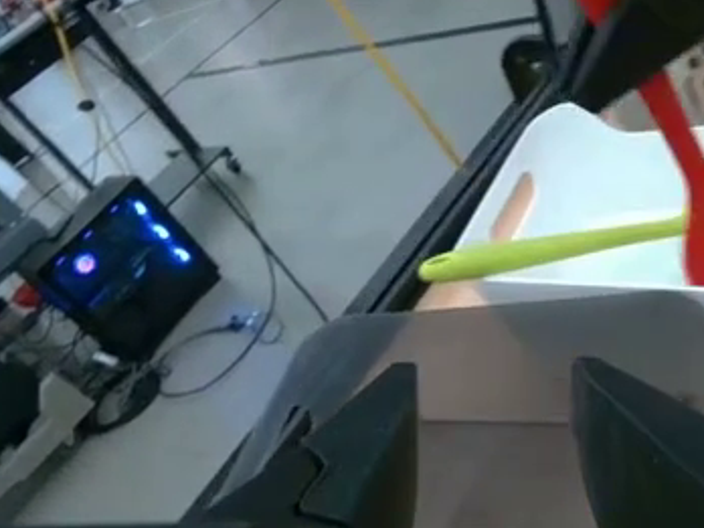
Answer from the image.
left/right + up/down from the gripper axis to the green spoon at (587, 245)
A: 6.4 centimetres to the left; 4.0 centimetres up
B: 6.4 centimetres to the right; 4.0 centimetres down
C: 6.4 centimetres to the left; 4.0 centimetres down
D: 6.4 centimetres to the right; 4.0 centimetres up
B: 6.4 centimetres to the right; 4.0 centimetres down
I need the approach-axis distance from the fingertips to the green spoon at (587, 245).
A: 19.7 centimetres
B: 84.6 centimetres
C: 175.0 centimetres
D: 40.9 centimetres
A: 19.7 centimetres
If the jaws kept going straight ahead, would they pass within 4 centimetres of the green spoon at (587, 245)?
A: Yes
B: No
B: No
